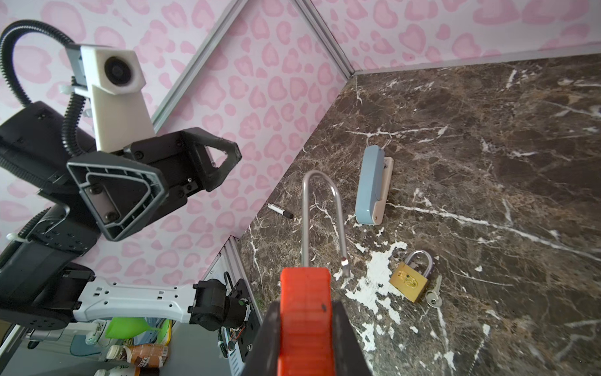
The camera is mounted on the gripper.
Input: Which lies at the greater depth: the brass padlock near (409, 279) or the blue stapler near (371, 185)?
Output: The blue stapler.
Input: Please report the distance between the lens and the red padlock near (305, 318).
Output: 80 mm.
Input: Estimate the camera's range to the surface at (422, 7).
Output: 471 mm.
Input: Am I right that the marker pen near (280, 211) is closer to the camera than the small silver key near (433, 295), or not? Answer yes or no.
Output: No.
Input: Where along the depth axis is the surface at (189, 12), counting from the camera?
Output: 587 mm.
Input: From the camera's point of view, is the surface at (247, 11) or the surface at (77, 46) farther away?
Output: The surface at (247, 11).
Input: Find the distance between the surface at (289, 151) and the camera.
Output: 843 mm.
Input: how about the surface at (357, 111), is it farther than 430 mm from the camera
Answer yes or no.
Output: Yes.
